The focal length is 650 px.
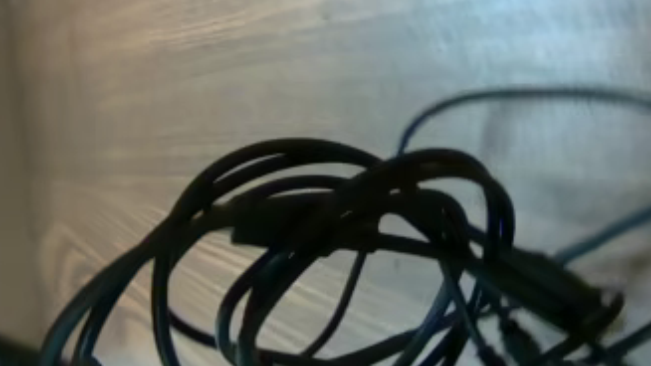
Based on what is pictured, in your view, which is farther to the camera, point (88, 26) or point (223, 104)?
point (88, 26)

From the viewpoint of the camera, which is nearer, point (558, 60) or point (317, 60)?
point (558, 60)

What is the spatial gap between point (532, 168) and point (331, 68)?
0.119 meters

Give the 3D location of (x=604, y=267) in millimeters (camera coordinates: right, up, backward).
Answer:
(90, -27, -208)

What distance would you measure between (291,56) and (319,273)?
114 mm

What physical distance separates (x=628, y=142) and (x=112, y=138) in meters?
0.467

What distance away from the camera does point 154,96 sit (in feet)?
1.574

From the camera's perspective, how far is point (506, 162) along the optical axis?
233mm

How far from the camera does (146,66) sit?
0.486 m

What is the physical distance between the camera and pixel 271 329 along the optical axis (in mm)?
388

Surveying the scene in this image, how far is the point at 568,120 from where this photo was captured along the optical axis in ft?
0.691

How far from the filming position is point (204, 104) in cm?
41.8

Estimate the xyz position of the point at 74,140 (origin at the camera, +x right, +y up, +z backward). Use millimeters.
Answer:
(-255, 44, -659)

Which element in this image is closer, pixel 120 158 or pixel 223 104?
pixel 223 104

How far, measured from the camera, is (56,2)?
2.134ft

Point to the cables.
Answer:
[341,245]

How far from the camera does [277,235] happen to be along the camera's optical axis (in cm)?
14.1

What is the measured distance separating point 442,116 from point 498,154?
3.0 cm
